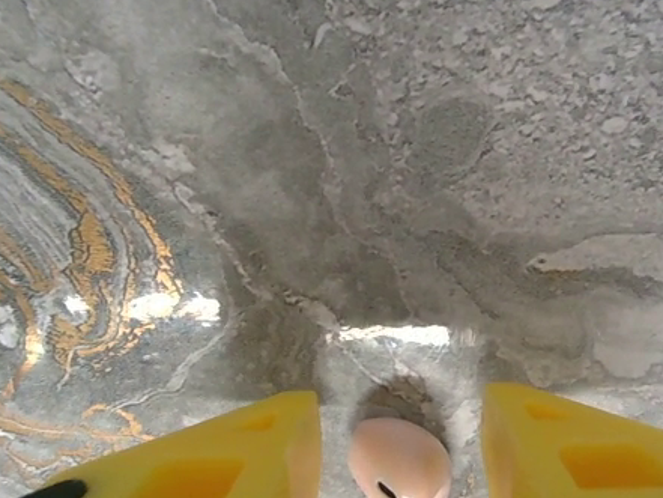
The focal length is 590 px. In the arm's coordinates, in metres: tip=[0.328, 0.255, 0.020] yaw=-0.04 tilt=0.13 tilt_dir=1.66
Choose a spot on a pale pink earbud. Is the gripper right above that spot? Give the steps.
Pale pink earbud: at (400, 468)
Where the gripper would land: (401, 390)
Offset right in the picture ≈ 0.000 m
Offset up in the picture ≈ -0.010 m
Picture right, in the arm's axes = (cos(yaw), sin(yaw)) = (cos(-0.04), sin(-0.04)) = (0.999, -0.040)
Picture up, in the arm's axes = (-sin(yaw), cos(yaw)) = (0.040, 0.999)
Move = offset right × picture right + offset up × picture up = 0.000 × (0.999, -0.040) + (-0.010) × (0.040, 0.999) = (0.000, -0.010) m
Goal = tip + move = (0.328, 0.255) + (0.000, -0.010) = (0.328, 0.245) m
Distance to move = √(0.000² + (-0.010)²) = 0.010 m
Lined up (within 0.02 m)? 0.010 < 0.02, so yes
